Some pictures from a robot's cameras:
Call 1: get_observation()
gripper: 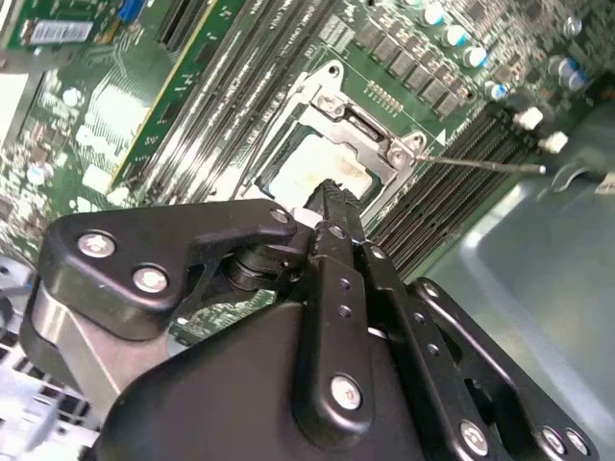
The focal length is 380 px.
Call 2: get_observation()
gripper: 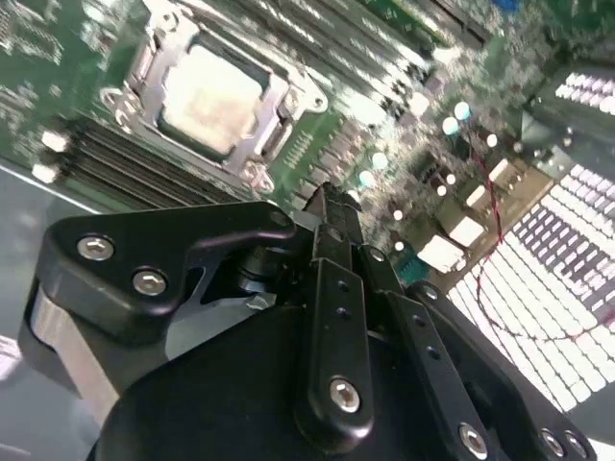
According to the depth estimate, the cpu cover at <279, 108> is 199 mm from the camera.
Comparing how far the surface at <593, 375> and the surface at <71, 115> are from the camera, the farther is the surface at <71, 115>.
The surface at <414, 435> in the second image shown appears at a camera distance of 68 mm.
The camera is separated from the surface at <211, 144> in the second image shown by 204 mm.
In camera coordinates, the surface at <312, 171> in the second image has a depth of 214 mm.
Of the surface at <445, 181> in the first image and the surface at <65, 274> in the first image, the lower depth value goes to the surface at <65, 274> in the first image.
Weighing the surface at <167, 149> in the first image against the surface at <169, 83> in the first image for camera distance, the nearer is the surface at <169, 83> in the first image.
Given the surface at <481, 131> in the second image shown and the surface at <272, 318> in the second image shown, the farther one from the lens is the surface at <481, 131> in the second image shown.
